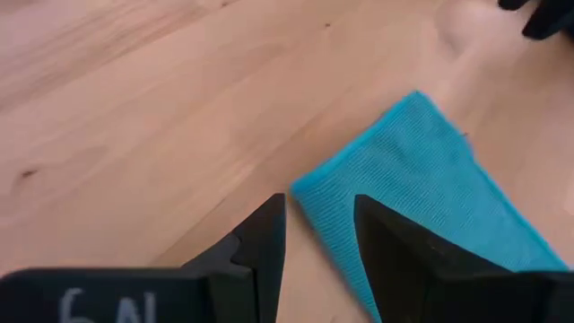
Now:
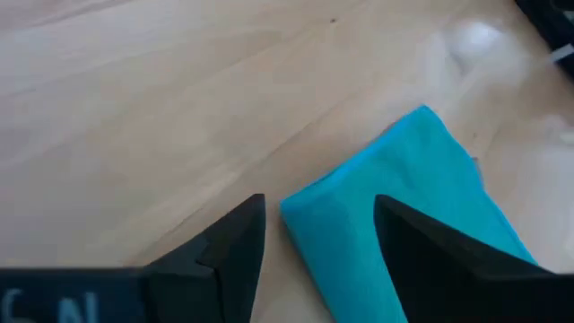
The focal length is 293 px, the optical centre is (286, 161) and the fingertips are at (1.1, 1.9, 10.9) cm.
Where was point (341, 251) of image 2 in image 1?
[344, 220]
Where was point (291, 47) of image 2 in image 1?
[292, 55]
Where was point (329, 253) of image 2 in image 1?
[333, 222]
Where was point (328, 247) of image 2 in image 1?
[332, 217]
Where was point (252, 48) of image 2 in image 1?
[259, 61]
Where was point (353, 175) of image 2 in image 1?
[350, 158]
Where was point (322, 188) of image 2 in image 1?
[324, 171]
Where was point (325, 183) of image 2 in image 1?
[326, 167]
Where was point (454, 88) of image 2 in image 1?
[448, 69]
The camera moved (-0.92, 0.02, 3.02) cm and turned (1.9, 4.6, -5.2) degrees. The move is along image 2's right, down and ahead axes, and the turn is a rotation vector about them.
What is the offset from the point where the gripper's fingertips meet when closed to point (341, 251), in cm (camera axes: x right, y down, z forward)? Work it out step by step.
In image 1: (344, 220)
Lens distortion: small
Corrected for the turn = (344, 220) rotated by (-1.9, -4.6, 5.2) degrees = (314, 233)
Parallax in x = 314 - 341 = -27 px
Pixels from centre = 314 - 286 = 28 px
Depth = (focal length * move right - pixels from centre * move ahead) / parallax = (293 * (-0.92) - 28 * 3.02) / (-27) = (-269.56 - 84.56) / (-27) = -354.12 / (-27) = 13.1 cm
Right of the camera = (x - centre x) * depth / focal length = (341 - 286) * 13.1 / 293 = 2.5 cm
Down from the camera = (y - centre y) * depth / focal length = (251 - 161) * 13.1 / 293 = 4.0 cm
Offset = (right, down, depth) - fingertips = (2.5, 4.0, 13.1) - (1.1, 1.9, 10.9) = (1.4, 2.1, 2.2) cm
If I closed now, would that point be between the fingertips? no
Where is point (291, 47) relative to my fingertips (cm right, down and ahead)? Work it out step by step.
In image 1: (292, 55)
Lens distortion: small
Corrected for the turn = (292, 55) rotated by (-1.9, -4.6, 5.2) degrees = (278, 66)
Parallax in y = 66 - 47 = 19 px
Pixels from centre = 66 - 161 = -95 px
Depth = (focal length * move down - pixels from centre * move ahead) / parallax = (293 * 0.02 - (-95) * 3.02) / 19 = (5.86 - (-286.9)) / 19 = 292.76 / 19 = 15.4 cm
Right of the camera = (x - centre x) * depth / focal length = (291 - 286) * 15.4 / 293 = 0.3 cm
Down from the camera = (y - centre y) * depth / focal length = (47 - 161) * 15.4 / 293 = -6.0 cm
Offset = (right, down, depth) - fingertips = (0.3, -6.0, 15.4) - (1.1, 1.9, 10.9) = (-0.8, -7.9, 4.5) cm
If I closed now, would that point be between the fingertips? no
